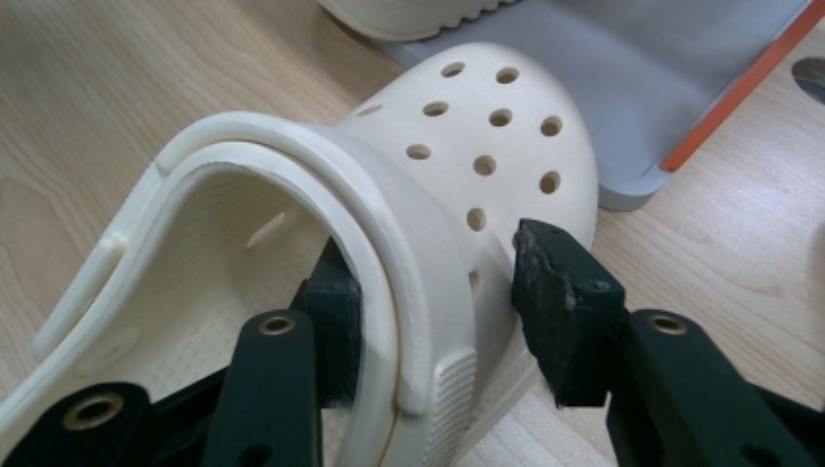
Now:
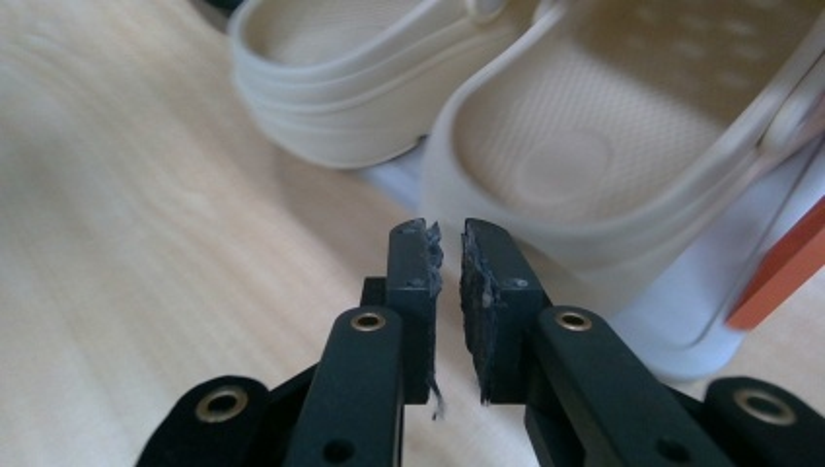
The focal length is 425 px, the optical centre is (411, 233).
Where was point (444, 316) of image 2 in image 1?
hidden
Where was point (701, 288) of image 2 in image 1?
[646, 146]
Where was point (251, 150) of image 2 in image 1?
[295, 27]
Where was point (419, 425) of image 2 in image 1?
hidden
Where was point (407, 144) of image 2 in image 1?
[433, 30]
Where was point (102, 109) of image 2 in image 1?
out of view
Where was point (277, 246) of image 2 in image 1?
[319, 96]
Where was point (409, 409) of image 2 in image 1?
hidden
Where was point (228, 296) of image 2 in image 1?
hidden
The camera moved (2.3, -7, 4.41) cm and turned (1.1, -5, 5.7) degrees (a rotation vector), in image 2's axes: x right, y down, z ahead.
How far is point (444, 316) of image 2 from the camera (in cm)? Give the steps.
Match in image 1: hidden, so can't triangulate
Depth by eye ≈ 16.4 cm
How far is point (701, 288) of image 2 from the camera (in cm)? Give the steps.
Match in image 1: (646, 146)
Lens distortion: small
Without the rotation = (646, 146) rotated by (-1.1, 5, -5.7) degrees = (686, 124)
Disparity in y = 124 - 288 = -164 px
Pixels from centre = 124 - 233 = -109 px
Depth = (focal length × move down - pixels from centre × move ahead) / disparity = (425 × (-7) - (-109) × 4.41) / (-164) = (-2975 - (-480.69)) / (-164) = -2494.31 / (-164) = 15.2 cm
